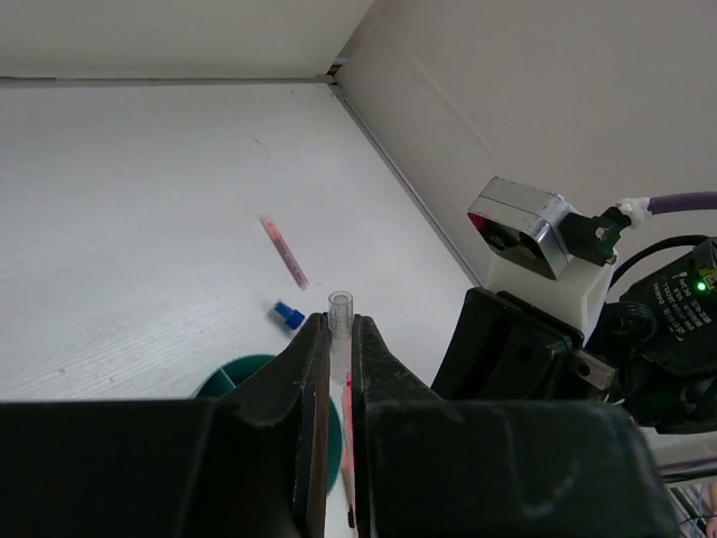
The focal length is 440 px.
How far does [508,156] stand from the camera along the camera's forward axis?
0.803m

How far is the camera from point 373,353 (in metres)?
0.104

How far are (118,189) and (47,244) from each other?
4.21 inches

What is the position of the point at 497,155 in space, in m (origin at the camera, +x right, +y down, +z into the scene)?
(0.254, -0.224, 0.814)

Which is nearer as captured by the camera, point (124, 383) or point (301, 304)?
point (124, 383)

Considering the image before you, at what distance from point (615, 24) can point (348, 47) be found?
1.647ft

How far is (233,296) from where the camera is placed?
1.751 feet

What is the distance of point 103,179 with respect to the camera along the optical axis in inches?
20.11

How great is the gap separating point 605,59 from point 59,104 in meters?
0.764

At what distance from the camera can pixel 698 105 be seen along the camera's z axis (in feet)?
2.024

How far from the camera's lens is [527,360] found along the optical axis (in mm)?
196

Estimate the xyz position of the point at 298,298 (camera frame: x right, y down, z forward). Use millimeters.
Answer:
(-85, 31, 589)

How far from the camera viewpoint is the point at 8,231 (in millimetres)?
426

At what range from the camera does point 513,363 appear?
0.650 ft

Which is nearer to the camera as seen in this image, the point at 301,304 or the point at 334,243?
the point at 301,304

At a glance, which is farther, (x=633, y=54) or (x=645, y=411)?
(x=633, y=54)

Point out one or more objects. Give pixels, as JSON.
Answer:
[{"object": "clear cap", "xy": [341, 304]}]

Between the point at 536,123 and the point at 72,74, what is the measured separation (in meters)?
0.704
